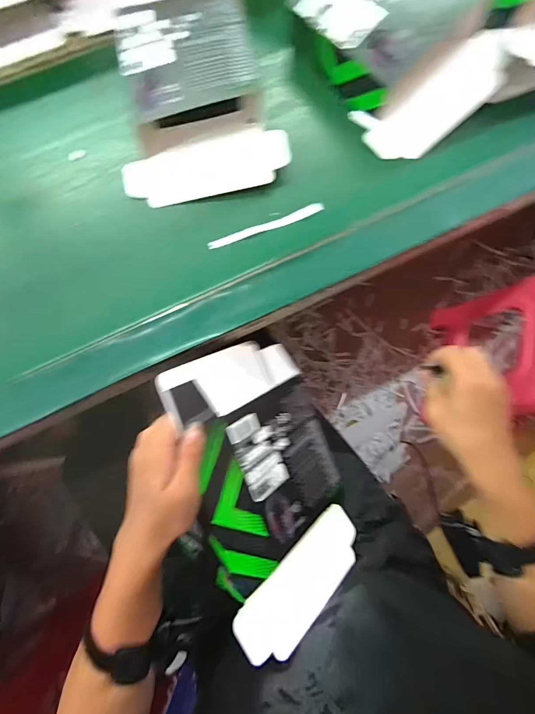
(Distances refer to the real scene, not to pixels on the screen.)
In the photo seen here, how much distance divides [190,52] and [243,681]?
69.1 cm

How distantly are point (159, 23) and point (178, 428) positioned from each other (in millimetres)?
492

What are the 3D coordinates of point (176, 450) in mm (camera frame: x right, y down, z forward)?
(-89, 90, 344)

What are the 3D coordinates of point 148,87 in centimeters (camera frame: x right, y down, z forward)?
(-14.1, -32.1, 41.1)

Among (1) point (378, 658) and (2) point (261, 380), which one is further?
(2) point (261, 380)

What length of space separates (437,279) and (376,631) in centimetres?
113.0

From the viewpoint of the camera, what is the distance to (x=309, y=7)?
1.434ft

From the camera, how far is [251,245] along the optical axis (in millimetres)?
454

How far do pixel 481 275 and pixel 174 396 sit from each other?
4.141ft

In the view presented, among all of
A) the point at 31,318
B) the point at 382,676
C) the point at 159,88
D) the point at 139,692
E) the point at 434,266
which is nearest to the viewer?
the point at 382,676

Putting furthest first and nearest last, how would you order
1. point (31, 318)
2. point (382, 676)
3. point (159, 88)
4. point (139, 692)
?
point (31, 318), point (159, 88), point (139, 692), point (382, 676)

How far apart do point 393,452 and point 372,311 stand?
463 millimetres

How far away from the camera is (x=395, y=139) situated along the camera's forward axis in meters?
0.46

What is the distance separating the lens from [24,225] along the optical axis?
0.70 m

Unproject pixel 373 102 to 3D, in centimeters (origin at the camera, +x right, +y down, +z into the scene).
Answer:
(13.8, -33.2, 44.9)

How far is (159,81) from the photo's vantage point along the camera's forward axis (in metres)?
0.41

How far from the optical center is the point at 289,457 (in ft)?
1.48

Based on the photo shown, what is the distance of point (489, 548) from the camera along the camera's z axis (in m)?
0.40

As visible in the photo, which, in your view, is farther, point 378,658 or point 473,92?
point 473,92

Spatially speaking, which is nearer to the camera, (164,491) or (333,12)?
(164,491)

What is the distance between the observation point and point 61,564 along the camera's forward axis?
1.12 m

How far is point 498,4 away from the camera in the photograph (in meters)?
0.41

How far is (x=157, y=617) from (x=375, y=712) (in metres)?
0.21
